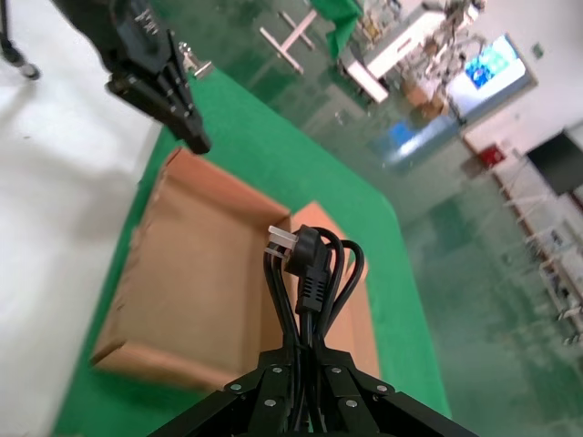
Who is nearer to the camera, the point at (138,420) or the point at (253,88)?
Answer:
the point at (138,420)
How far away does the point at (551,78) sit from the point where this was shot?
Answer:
about 535 cm
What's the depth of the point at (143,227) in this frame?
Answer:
about 33 cm
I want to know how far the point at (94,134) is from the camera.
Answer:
about 43 cm
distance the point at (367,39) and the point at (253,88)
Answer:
about 276 cm
